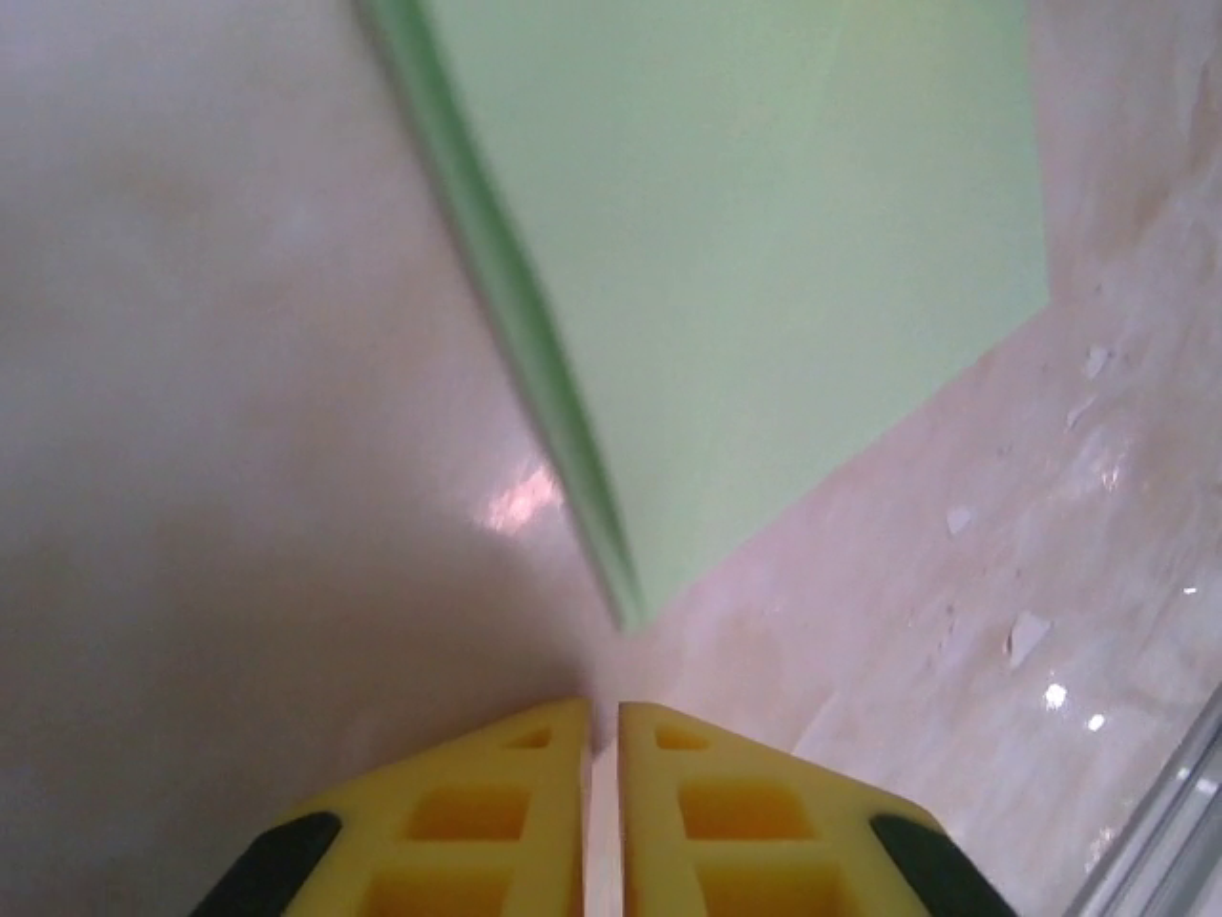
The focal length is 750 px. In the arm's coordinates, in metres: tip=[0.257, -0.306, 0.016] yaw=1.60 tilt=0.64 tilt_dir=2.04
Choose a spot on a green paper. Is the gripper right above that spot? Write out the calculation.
Green paper: pixel (749, 220)
Spot straight below the gripper: (590, 727)
Offset right in the picture ≈ 0.022 m
Offset up in the picture ≈ 0.063 m
Picture right, in the arm's axes = (cos(yaw), sin(yaw)) = (cos(1.60), sin(1.60)) = (-0.029, 1.000)
Picture up, in the arm's axes = (-sin(yaw), cos(yaw)) = (-1.000, -0.029)
Move = offset right · picture right + offset up · picture up = 0.022 · (-0.029, 1.000) + 0.063 · (-1.000, -0.029) = (-0.064, 0.020) m
New position = tip + move = (0.257, -0.306) + (-0.064, 0.020) = (0.193, -0.286) m
Length of the move = √((-0.064)² + 0.020²) = 0.067 m
Lined up (within 0.02 m)? 0.067 ≥ 0.02, so no
